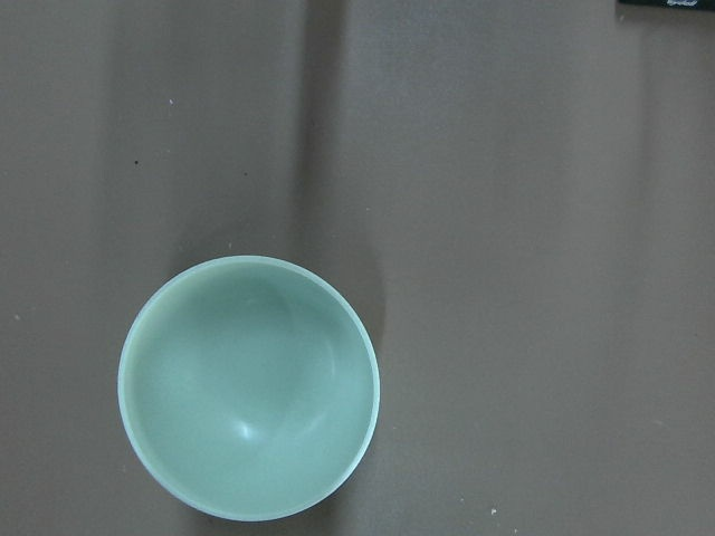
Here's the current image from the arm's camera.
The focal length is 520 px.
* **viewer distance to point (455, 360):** 31.1 cm
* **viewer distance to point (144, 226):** 32.3 cm
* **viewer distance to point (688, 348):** 30.1 cm
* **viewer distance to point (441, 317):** 31.1 cm
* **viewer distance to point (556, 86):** 30.5 cm
